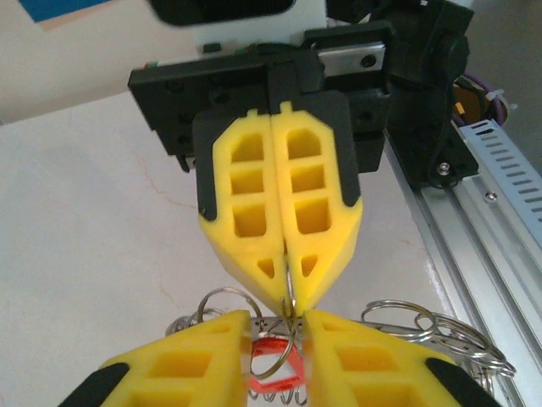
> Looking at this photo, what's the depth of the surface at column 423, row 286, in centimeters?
approximately 28.7 centimeters
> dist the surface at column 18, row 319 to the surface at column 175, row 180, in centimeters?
approximately 23.1 centimeters
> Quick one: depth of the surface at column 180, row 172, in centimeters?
approximately 44.3 centimeters
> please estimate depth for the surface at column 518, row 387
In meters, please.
approximately 0.232 meters
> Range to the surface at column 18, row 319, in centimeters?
approximately 36.1 centimeters
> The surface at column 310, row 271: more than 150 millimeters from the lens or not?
no
